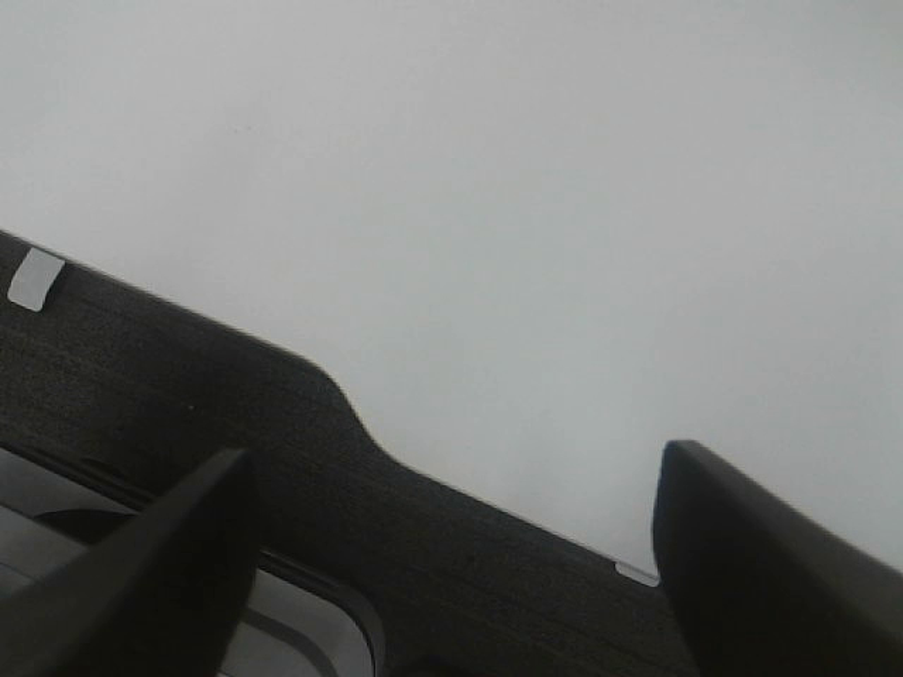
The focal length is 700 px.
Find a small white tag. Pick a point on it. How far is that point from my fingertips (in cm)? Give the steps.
Where the fingertips would meet: pixel (452, 497), depth ≈ 12.0 cm
Small white tag: pixel (35, 275), depth ≈ 112.0 cm
Forward = object depth − fingertip depth = 112.0 − 12.0 = 100.0 cm
Right of the fingertips ≈ -65.3 cm
Down from the fingertips ≈ -9.2 cm
Distance = √(forward² + right² + down²) = √(100.0² + (-65.3)² + (-9.2)²) = 119.8 cm
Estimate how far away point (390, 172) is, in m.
0.322
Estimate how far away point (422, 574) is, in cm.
104.7
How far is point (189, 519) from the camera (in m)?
0.093
